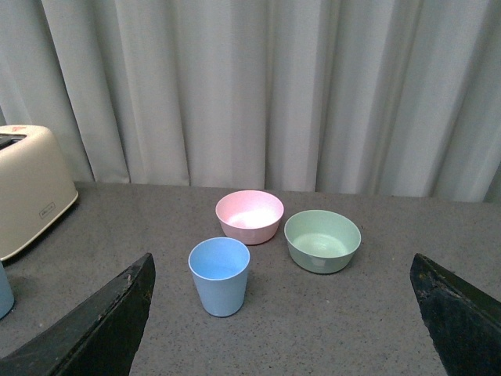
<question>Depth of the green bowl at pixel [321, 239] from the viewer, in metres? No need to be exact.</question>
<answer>0.54 m.</answer>
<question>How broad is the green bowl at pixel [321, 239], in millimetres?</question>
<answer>It's about 115 mm across.</answer>
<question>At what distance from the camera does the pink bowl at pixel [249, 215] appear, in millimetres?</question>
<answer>600 mm or so.</answer>
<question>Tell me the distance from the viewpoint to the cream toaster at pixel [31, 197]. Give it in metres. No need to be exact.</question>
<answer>Its depth is about 0.53 m.</answer>
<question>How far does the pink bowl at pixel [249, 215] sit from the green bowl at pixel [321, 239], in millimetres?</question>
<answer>It comes to 144 mm.</answer>
